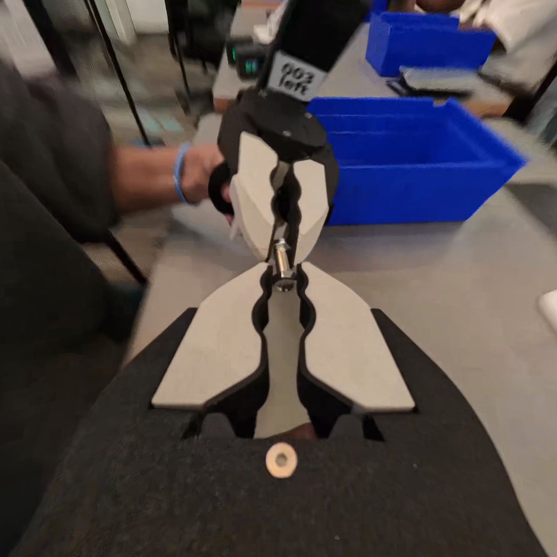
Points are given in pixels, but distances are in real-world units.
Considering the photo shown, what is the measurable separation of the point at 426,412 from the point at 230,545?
0.161 feet

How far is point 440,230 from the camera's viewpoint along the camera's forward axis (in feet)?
1.271

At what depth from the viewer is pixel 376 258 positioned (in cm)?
35.1

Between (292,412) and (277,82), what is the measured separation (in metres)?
0.281

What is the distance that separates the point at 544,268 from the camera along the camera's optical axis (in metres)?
0.341

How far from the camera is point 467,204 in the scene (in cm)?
36.6

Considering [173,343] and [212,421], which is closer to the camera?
[212,421]

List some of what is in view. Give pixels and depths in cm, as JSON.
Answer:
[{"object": "nut", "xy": [283, 286], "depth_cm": 14.4}]

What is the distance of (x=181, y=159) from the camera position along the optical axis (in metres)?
0.302

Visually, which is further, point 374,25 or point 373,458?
point 374,25

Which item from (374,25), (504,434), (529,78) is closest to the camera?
(504,434)

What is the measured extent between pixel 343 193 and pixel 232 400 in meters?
0.319

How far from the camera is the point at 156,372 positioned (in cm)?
7.1

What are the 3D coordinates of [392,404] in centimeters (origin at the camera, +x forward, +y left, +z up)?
(6.1, -2.8, -3.2)

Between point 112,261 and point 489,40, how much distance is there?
5.263 ft

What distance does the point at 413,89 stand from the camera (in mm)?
649

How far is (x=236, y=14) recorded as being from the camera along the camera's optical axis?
1.204 m

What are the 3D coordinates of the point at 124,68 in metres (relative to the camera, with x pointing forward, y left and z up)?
(3.015, 1.759, 2.390)
